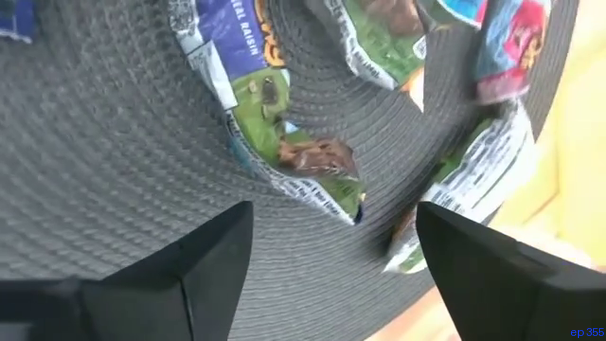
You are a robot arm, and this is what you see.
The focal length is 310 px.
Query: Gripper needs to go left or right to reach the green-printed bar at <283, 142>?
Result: Left.
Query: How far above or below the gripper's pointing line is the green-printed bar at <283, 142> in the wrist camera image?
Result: Up by 2.8 centimetres.
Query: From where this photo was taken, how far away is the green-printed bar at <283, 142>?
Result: ~10.3 centimetres.
